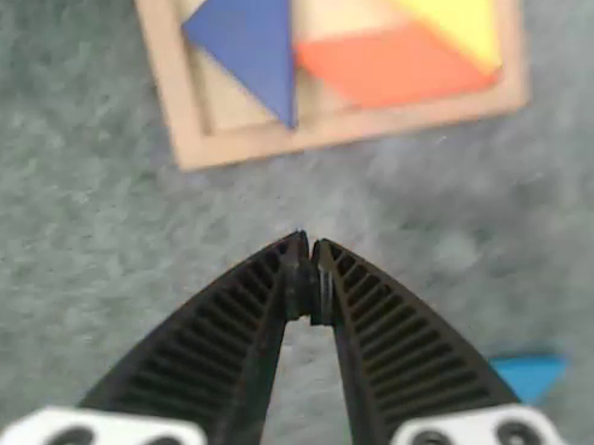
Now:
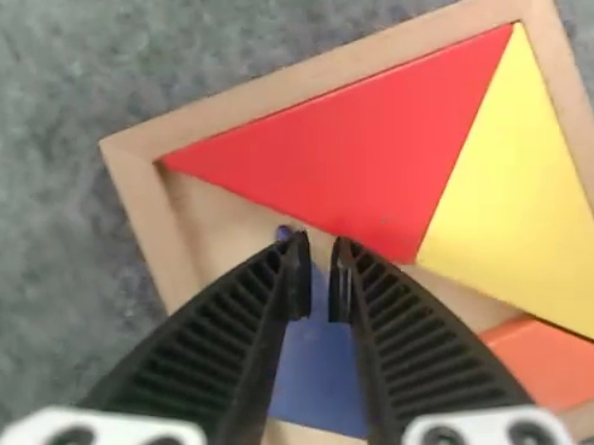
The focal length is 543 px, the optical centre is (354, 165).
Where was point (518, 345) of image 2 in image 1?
[407, 38]
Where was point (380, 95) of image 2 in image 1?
out of view
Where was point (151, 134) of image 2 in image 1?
out of view
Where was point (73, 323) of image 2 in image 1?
out of view
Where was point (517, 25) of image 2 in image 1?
out of view
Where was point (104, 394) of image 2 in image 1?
on the gripper
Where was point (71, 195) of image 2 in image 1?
out of view
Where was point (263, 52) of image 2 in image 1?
out of view
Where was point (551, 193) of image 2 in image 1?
out of view
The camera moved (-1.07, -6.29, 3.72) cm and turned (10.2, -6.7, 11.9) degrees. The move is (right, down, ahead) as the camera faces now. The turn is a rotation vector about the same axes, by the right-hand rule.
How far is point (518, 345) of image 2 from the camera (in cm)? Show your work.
Match in image 1: (407, 38)
Lens distortion: small
With the camera's turn undone = (407, 38) rotated by (-10.2, 6.7, -11.9) degrees = (452, 121)
Disparity in y = 121 - 345 = -224 px
Pixels from centre = 121 - 165 = -44 px
Depth = (focal length * move down - pixels from centre * move ahead) / disparity = (543 * (-6.29) - (-44) * 3.72) / (-224) = (-3415.47 - (-163.68)) / (-224) = -3251.79 / (-224) = 14.5 cm
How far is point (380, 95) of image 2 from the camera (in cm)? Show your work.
Match in image 1: out of view, so can't triangulate
Depth ≈ 14.0 cm
